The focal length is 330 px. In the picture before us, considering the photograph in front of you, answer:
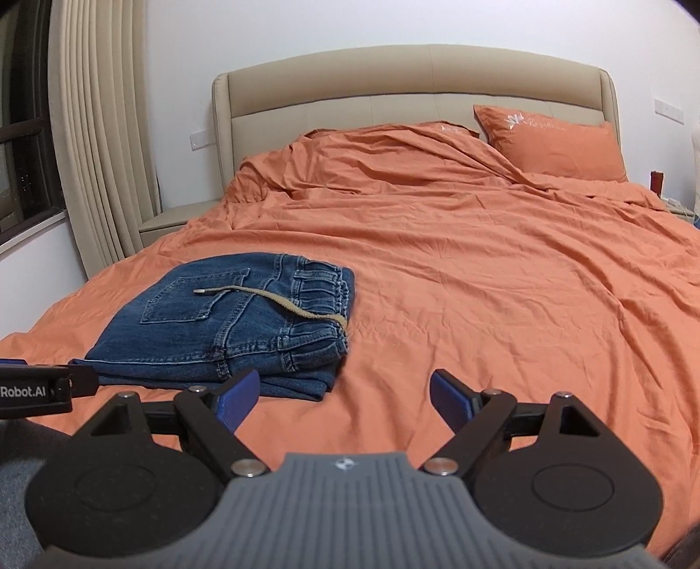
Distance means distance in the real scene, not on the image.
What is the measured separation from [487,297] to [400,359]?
15.8cm

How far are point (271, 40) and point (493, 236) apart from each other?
1.372m

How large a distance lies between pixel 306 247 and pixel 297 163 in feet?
1.951

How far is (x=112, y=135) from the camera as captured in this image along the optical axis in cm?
102.0

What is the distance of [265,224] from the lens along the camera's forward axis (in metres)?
0.669

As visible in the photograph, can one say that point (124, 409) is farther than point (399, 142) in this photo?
No

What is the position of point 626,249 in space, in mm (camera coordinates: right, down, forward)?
(558, -94, 468)

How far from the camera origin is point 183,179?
4.955 feet

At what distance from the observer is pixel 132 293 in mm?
457

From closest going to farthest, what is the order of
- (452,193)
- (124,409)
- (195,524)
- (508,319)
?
(195,524), (124,409), (508,319), (452,193)

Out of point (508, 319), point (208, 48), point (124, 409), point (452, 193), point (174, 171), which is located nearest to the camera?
point (124, 409)

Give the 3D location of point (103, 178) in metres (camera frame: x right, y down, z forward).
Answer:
(-1.039, -0.502, 1.022)

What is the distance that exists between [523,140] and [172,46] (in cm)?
175.2

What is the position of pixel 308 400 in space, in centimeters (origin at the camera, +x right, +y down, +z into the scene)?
(-3.5, 9.0, 27.2)

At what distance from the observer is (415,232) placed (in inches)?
21.88

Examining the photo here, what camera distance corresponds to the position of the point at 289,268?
410mm

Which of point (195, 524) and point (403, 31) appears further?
point (403, 31)

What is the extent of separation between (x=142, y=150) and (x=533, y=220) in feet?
5.682

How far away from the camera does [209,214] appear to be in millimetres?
903

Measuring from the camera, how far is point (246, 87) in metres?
1.196

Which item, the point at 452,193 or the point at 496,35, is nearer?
the point at 452,193

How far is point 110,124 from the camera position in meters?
0.990

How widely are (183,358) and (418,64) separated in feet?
4.521
